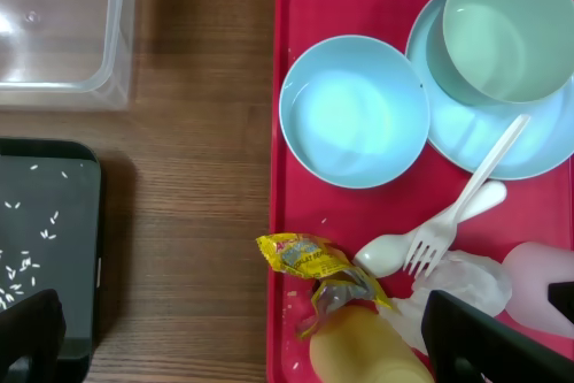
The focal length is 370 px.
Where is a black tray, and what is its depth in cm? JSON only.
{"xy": [47, 192], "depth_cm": 30.8}
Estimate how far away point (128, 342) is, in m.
0.309
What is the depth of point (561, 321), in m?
0.278
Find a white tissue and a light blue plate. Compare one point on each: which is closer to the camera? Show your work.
White tissue: at (468, 275), depth ≈ 29.5 cm
Light blue plate: at (354, 110), depth ≈ 33.0 cm
Depths: 29.5 < 33.0
Closer: white tissue
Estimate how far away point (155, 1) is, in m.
0.329
